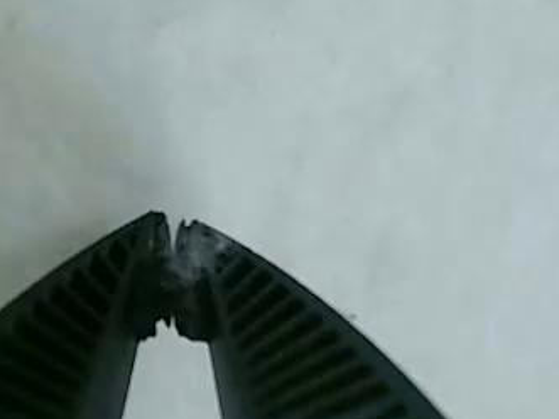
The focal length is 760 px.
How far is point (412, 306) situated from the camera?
0.520ft

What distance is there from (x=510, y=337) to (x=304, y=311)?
0.07m

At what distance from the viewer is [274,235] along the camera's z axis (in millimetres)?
147

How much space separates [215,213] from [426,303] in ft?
0.16

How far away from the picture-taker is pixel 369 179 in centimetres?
15.1

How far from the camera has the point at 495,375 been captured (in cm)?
16.7

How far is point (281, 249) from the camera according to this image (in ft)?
0.48

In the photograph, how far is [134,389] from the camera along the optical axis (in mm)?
145

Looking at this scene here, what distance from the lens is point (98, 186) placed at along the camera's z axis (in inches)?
5.32

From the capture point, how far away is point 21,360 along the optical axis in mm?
99

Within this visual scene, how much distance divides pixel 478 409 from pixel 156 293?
0.08 metres

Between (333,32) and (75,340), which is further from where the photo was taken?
(333,32)

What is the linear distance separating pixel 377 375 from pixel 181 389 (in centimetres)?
5.9

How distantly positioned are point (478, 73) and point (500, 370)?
0.06 metres

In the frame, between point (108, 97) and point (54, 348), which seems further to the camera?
point (108, 97)

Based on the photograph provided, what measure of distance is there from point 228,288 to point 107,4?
54 millimetres

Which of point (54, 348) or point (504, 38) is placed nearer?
point (54, 348)

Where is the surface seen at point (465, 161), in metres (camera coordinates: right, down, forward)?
(0.037, -0.010, 0.156)

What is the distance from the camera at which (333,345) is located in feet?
0.34

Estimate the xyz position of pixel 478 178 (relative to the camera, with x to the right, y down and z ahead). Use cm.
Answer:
(4.0, -0.6, 15.8)

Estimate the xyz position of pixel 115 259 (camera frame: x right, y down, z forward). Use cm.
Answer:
(-2.6, 0.8, 12.3)
